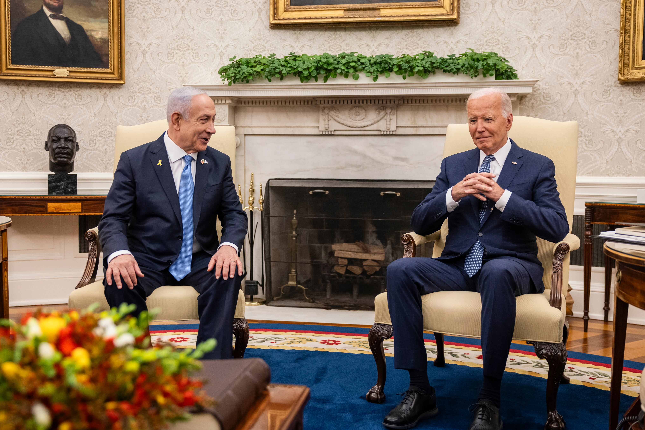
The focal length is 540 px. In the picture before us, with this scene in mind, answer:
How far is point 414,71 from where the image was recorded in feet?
12.8

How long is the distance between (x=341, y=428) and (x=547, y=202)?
127cm

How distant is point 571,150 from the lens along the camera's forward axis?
258 centimetres

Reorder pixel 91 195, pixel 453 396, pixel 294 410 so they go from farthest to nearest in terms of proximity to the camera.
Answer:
1. pixel 91 195
2. pixel 453 396
3. pixel 294 410

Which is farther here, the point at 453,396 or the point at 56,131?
the point at 56,131

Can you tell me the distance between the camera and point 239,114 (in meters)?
4.33

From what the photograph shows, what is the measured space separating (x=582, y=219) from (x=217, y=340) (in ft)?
10.3

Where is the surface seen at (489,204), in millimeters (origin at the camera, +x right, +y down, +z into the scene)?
(726, -47, 2339)

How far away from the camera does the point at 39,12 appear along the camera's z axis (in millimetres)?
4258

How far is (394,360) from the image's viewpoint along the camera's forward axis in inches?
84.6

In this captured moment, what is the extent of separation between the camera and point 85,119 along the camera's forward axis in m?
4.45

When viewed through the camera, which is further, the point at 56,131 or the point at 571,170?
the point at 56,131

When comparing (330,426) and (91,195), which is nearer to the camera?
(330,426)

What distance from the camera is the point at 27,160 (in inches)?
172

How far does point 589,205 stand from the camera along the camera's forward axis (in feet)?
11.6

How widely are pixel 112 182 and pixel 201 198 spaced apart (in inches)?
27.3

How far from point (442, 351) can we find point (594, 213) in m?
1.53

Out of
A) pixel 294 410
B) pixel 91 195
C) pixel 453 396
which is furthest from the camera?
pixel 91 195

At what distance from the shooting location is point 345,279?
426 centimetres

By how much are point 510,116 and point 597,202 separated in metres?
1.57

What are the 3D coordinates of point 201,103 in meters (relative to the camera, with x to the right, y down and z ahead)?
(-0.54, -0.50, 2.40)

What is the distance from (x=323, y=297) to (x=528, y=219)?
238 cm

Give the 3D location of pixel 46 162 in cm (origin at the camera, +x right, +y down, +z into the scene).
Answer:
(-225, -43, 440)
